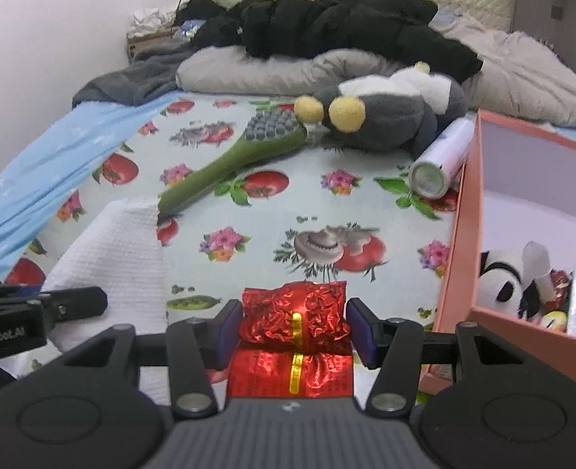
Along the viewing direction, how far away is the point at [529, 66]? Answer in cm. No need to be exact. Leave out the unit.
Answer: 73
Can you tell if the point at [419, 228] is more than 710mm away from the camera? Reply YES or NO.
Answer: NO
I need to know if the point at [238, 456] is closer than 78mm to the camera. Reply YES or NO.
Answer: YES
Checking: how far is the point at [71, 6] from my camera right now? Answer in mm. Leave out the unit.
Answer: 1074
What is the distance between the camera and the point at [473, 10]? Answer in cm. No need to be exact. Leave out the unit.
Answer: 137
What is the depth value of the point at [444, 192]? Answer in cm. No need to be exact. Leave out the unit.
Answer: 41
